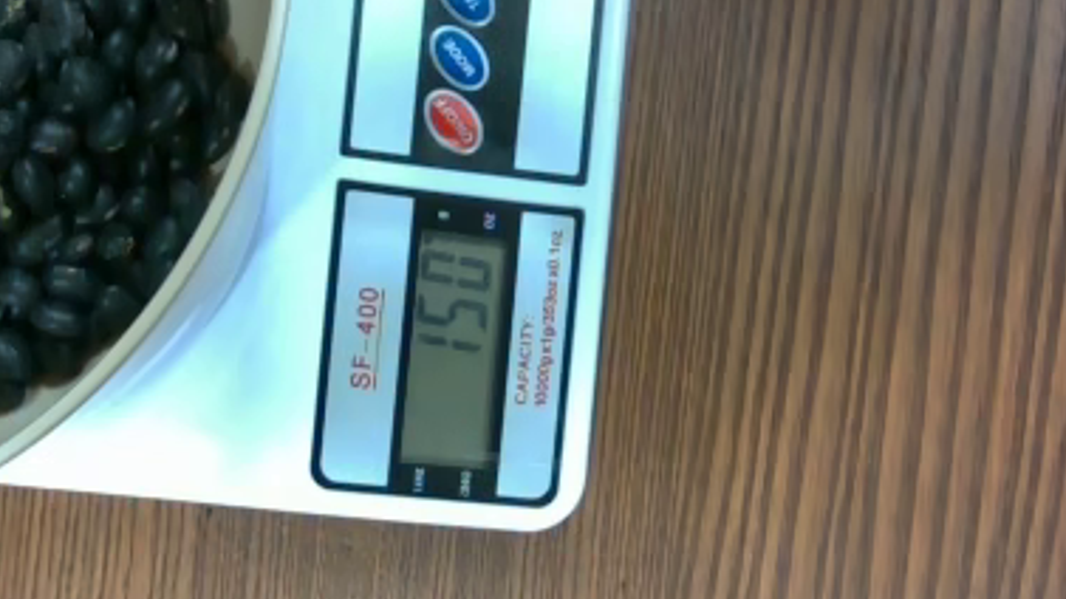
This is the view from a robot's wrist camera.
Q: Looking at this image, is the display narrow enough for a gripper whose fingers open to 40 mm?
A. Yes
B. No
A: A
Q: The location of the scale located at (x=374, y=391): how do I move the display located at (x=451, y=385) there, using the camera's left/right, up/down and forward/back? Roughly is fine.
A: Left by 17 mm, down by 1 mm, back by 1 mm.
